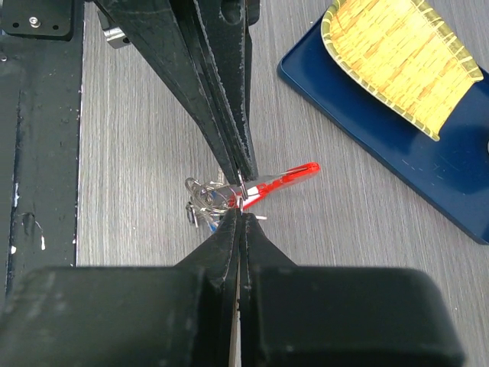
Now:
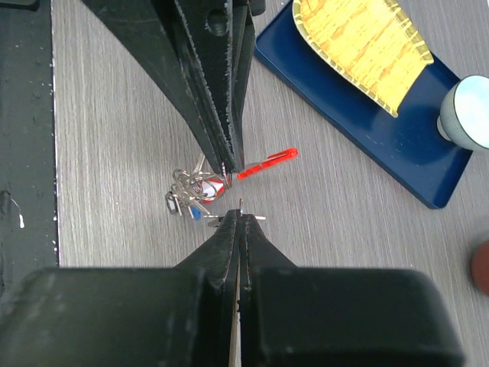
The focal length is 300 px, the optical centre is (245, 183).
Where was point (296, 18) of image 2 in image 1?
[325, 38]
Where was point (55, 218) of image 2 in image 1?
[74, 241]
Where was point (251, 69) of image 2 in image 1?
[277, 91]
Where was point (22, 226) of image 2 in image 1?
[43, 248]
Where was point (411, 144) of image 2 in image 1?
[456, 170]
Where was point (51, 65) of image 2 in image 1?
[80, 91]
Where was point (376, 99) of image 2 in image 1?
[413, 121]
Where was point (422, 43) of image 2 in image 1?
[470, 58]
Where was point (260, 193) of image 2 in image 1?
[283, 221]
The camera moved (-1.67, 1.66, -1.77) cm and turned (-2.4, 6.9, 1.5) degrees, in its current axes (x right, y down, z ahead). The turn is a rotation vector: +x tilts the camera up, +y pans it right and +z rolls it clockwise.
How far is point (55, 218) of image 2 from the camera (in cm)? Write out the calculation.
Same point in image 1: (74, 241)
Lens distortion: small
With the camera's turn undone = (74, 241) rotated by (2.4, -6.9, -1.5) degrees = (26, 237)
Parallax in x = 26 - 55 = -29 px
Pixels from centre = 26 - 245 = -219 px
Depth = (focal length × move right - pixels from centre × move ahead) / parallax = (300 × (-1.67) - (-219) × (-1.77)) / (-29) = (-501 - 387.63) / (-29) = -888.63 / (-29) = 30.6 cm
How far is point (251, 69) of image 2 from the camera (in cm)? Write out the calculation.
Same point in image 1: (277, 91)
Lens distortion: small
With the camera's turn undone = (277, 91) rotated by (2.4, -6.9, -1.5) degrees = (238, 77)
Parallax in x = 238 - 251 = -13 px
Pixels from centre = 238 - 245 = -7 px
Depth = (focal length × move right - pixels from centre × move ahead) / parallax = (300 × (-1.67) - (-7) × (-1.77)) / (-13) = (-501 - 12.39) / (-13) = -513.39 / (-13) = 39.5 cm
